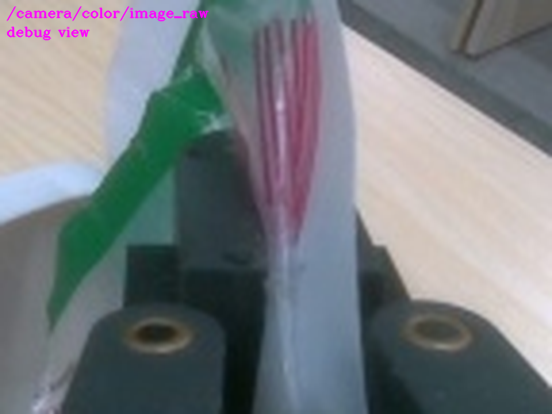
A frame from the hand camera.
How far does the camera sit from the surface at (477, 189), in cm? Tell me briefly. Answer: 48.2 cm from the camera.
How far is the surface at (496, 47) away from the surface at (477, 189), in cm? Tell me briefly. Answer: Somewhere around 161.9 cm.
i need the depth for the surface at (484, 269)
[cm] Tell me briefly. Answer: Its depth is about 43.3 cm.
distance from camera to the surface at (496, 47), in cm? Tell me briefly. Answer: I'd estimate 200.8 cm.
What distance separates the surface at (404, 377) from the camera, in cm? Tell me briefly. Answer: 6.8 cm from the camera.
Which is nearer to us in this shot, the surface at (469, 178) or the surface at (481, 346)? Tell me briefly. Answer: It looks like the surface at (481, 346) is nearer.
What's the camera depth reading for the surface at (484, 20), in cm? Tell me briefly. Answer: Looks like 187.6 cm.
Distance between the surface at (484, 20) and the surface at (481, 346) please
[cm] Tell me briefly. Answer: Estimated: 190.2 cm.
